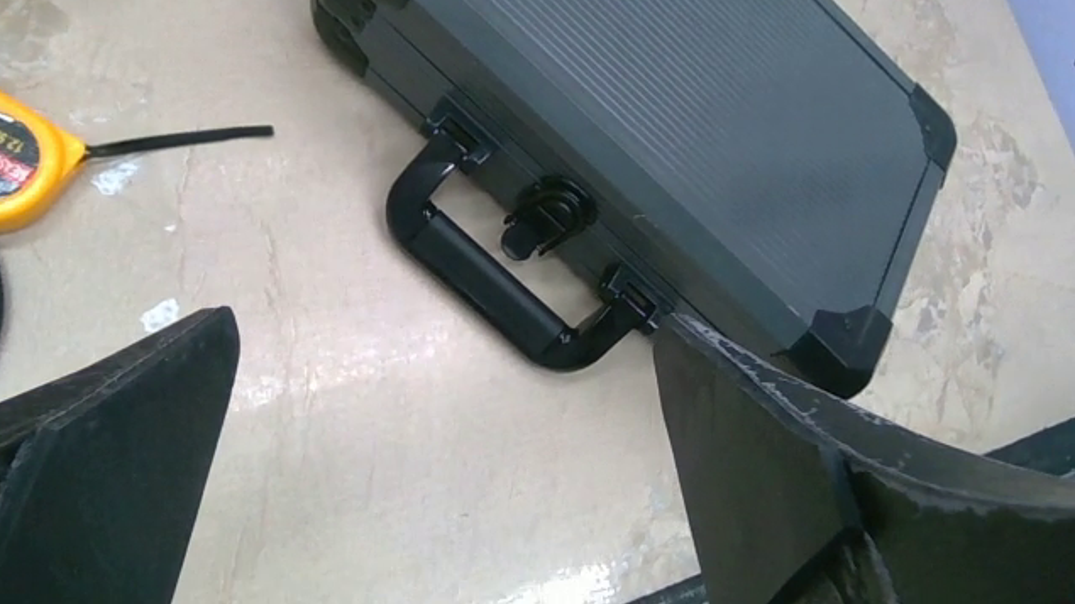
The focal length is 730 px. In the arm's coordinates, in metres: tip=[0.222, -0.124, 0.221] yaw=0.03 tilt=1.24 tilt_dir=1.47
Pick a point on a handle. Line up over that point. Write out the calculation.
Handle: at (559, 345)
Going straight down, the gripper lands at: (289, 416)
Offset right in the picture ≈ 0.128 m
Offset up in the picture ≈ 0.039 m
Picture right, in the arm's axes = (cos(yaw), sin(yaw)) = (cos(0.03), sin(0.03)) = (1.000, 0.030)
Picture up, in the arm's axes = (-sin(yaw), cos(yaw)) = (-0.030, 1.000)
Move = offset right * picture right + offset up * picture up = 0.128 * (1.000, 0.030) + 0.039 * (-0.030, 1.000) = (0.127, 0.043) m
Goal = tip + move = (0.222, -0.124) + (0.127, 0.043) = (0.349, -0.081) m
Distance to move = sqrt(0.127^2 + 0.043^2) = 0.134 m
Lined up before the move (within 0.02 m)? 0.134 >= 0.02, so no
